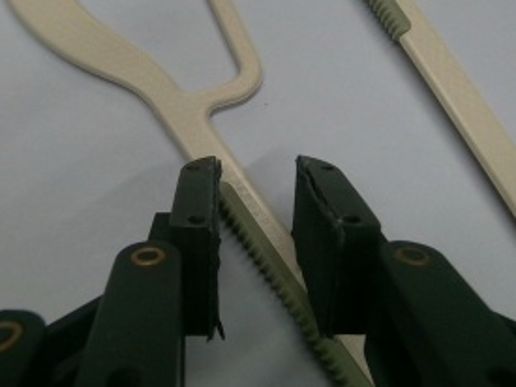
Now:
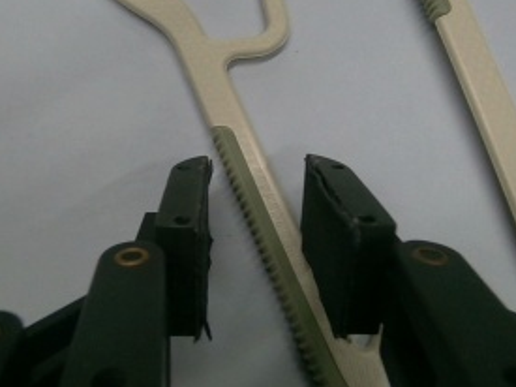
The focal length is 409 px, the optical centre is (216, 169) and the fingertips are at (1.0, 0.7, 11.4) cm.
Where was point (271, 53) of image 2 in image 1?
[249, 96]
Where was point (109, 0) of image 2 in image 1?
[69, 67]
